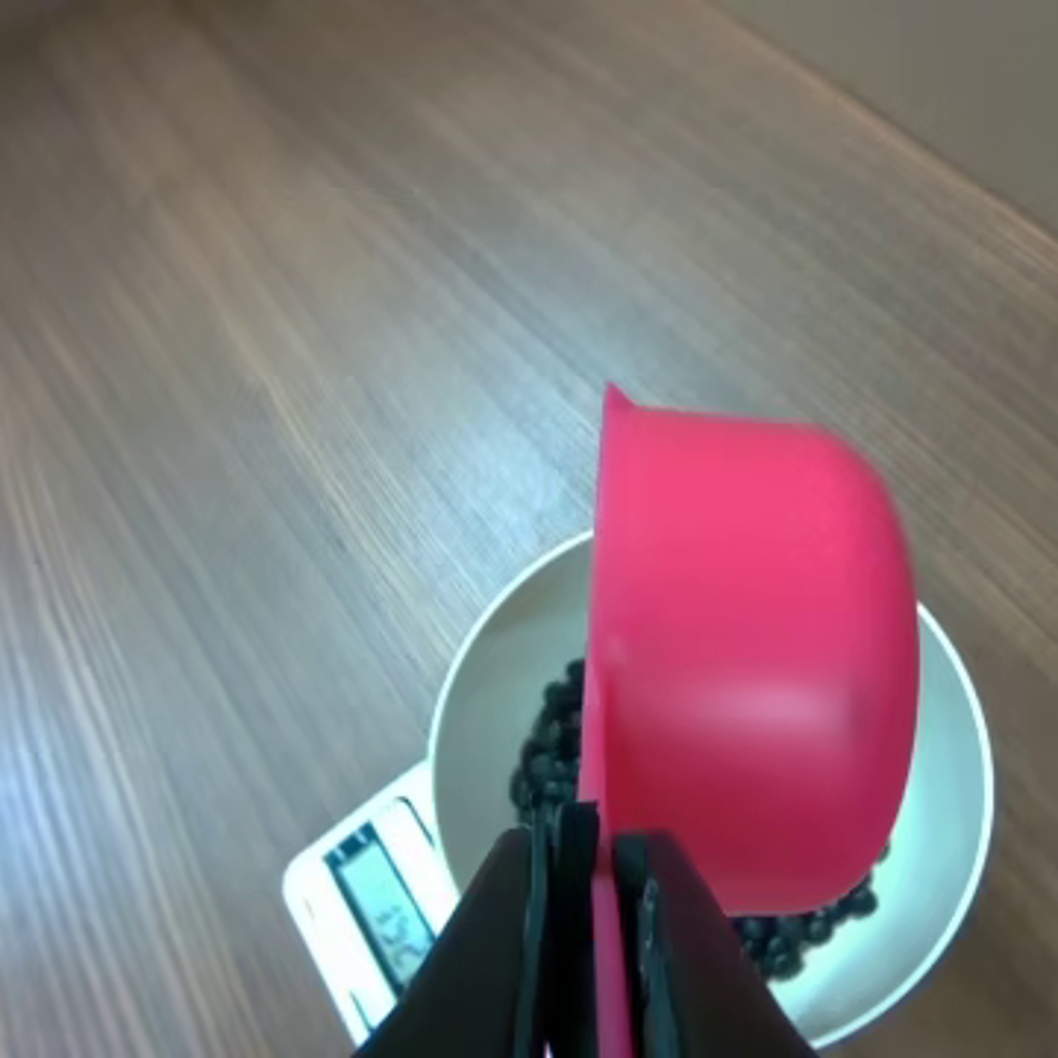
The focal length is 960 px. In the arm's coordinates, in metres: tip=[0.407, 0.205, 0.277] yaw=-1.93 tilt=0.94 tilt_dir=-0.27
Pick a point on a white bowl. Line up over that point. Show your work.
White bowl: at (874, 959)
Going straight down, the gripper lands at: (590, 877)
Error right in the image ≈ 0.058 m
Error up in the image ≈ 0.009 m, ignoring height (the point only appears below the landing spot because of the viewpoint)
Image right, in the arm's axes = (cos(yaw), sin(yaw)) = (cos(-1.93), sin(-1.93)) = (-0.352, -0.936)
Image up, in the arm's axes = (-sin(yaw), cos(yaw)) = (0.936, -0.352)
Move = error right × image right + error up × image up = 0.058 × (-0.352, -0.936) + 0.009 × (0.936, -0.352) = (-0.012, -0.057) m
New position = tip + move = (0.407, 0.205) + (-0.012, -0.057) = (0.395, 0.148) m
Distance to move = √((-0.012)² + (-0.057)²) = 0.058 m
Lined up before moving (within 0.02 m)? 0.058 ≥ 0.02, so no
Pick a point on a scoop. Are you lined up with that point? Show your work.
Scoop: at (750, 677)
Going straight down, the gripper lands at: (590, 877)
Error right in the image ≈ 0.019 m
Error up in the image ≈ 0.030 m
Image right, in the arm's axes = (cos(yaw), sin(yaw)) = (cos(-1.93), sin(-1.93)) = (-0.352, -0.936)
Image up, in the arm's axes = (-sin(yaw), cos(yaw)) = (0.936, -0.352)
Move = error right × image right + error up × image up = 0.019 × (-0.352, -0.936) + 0.030 × (0.936, -0.352) = (0.021, -0.028) m
New position = tip + move = (0.407, 0.205) + (0.021, -0.028) = (0.428, 0.177) m
Distance to move = √(0.021² + (-0.028)²) = 0.035 m
Lined up (within 0.02 m)? 0.035 ≥ 0.02, so no
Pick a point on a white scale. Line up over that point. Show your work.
White scale: at (371, 894)
Going straight down, the gripper lands at: (590, 877)
Error right in the image ≈ -0.118 m
Error up in the image ≈ 0.037 m
Image right, in the arm's axes = (cos(yaw), sin(yaw)) = (cos(-1.93), sin(-1.93)) = (-0.352, -0.936)
Image up, in the arm's axes = (-sin(yaw), cos(yaw)) = (0.936, -0.352)
Move = error right × image right + error up × image up = -0.118 × (-0.352, -0.936) + 0.037 × (0.936, -0.352) = (0.076, 0.097) m
New position = tip + move = (0.407, 0.205) + (0.076, 0.097) = (0.483, 0.302) m
Distance to move = √(0.076² + 0.097²) = 0.123 m
Lined up before moving (within 0.02 m)? 0.123 ≥ 0.02, so no
